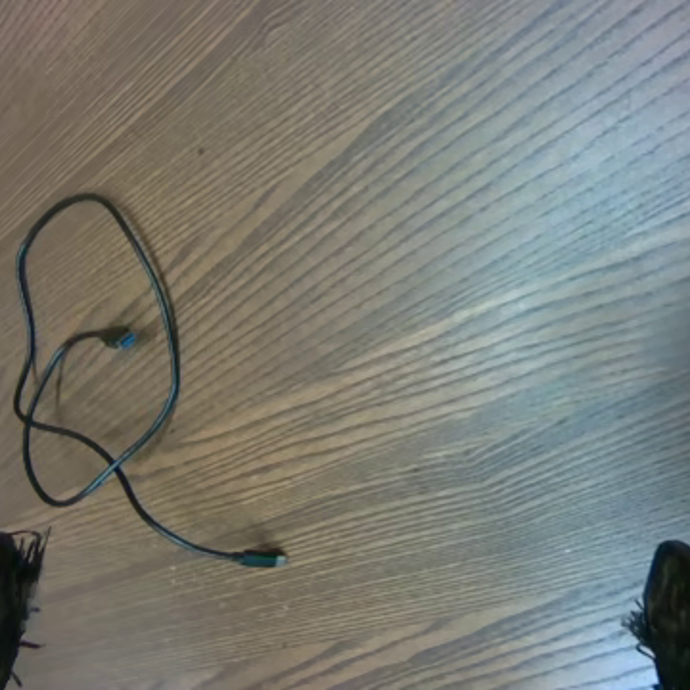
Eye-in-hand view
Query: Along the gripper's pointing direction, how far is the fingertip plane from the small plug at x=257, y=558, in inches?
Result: 10.0 in along the approach axis.
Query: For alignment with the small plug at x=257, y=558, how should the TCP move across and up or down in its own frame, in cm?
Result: It's 6.3 cm left and 24.1 cm down in the gripper's frame.
